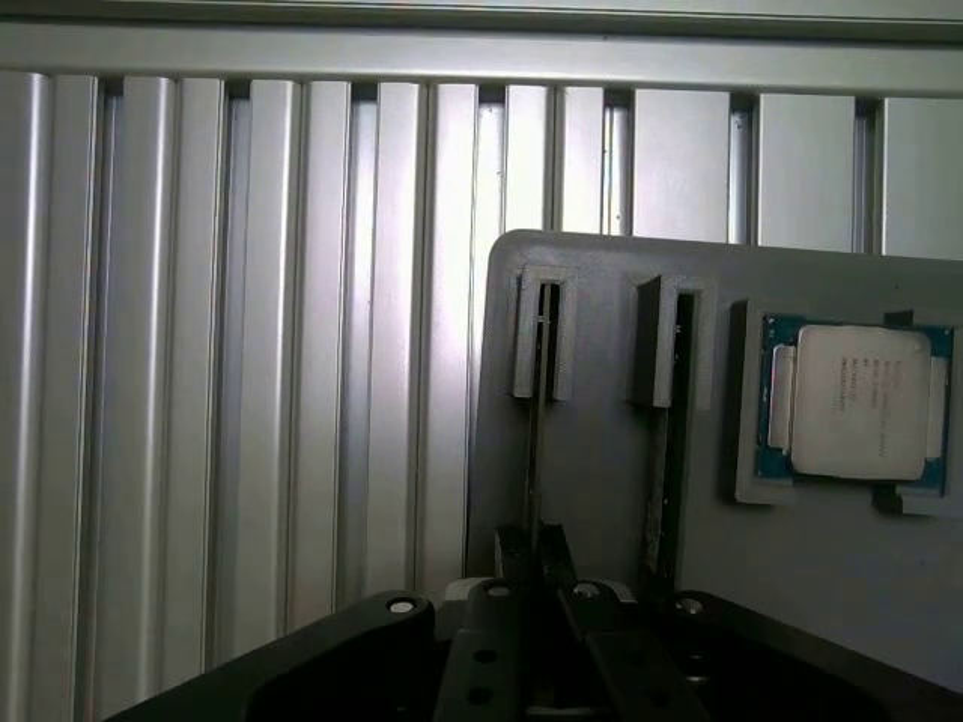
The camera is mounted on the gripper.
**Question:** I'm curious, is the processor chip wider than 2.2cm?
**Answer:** Yes

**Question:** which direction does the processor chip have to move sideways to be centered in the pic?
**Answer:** left

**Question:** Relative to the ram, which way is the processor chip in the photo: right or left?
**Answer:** right

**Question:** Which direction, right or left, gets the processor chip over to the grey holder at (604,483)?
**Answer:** left

